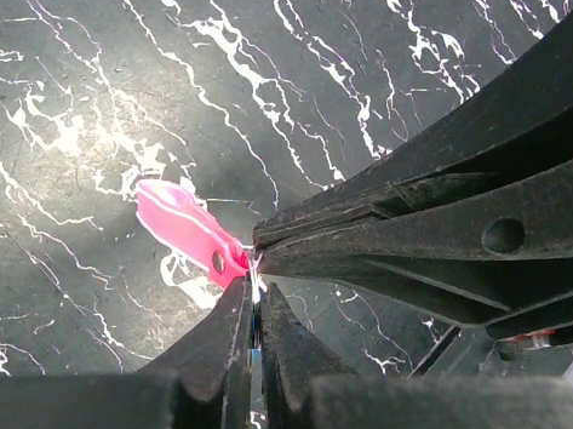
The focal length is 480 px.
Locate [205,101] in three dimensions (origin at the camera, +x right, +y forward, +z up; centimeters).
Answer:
(-5.7, 33.4, 8.0)

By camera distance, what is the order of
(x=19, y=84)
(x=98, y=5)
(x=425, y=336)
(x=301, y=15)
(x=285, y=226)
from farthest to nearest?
(x=425, y=336), (x=301, y=15), (x=98, y=5), (x=19, y=84), (x=285, y=226)

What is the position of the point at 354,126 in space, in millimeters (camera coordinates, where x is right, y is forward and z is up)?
(54, 386, 70)

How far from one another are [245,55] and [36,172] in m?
0.165

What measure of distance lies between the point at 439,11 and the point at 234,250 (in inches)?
14.10

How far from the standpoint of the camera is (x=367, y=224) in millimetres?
133

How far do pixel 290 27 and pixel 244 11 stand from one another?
0.038 meters

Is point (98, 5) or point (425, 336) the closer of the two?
point (98, 5)

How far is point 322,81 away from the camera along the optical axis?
37.4 centimetres

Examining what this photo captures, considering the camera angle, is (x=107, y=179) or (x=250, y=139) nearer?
(x=107, y=179)

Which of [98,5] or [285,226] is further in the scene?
[98,5]

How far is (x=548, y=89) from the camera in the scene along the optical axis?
0.108 metres

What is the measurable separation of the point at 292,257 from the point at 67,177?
0.207 metres

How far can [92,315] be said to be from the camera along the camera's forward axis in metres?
0.300

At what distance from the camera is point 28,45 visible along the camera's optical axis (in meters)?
0.286

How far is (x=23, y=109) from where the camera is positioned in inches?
11.19

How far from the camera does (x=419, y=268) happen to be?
143 mm

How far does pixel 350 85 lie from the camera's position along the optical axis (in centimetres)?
38.5

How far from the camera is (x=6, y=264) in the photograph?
0.916 feet

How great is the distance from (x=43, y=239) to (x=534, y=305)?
0.884 feet

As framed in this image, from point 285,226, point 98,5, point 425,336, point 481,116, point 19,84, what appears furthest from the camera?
point 425,336

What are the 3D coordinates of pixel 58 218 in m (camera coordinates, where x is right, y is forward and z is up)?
(-0.144, 0.292, -0.003)

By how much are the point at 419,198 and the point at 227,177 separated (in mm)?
223
